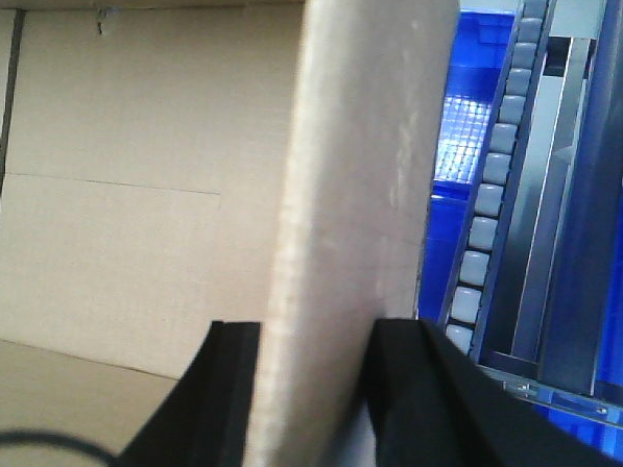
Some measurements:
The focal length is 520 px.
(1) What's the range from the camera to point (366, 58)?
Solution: 88 millimetres
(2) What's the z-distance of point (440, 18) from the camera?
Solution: 146 millimetres
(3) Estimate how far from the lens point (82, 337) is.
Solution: 375 millimetres
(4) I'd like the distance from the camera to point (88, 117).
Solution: 378 millimetres
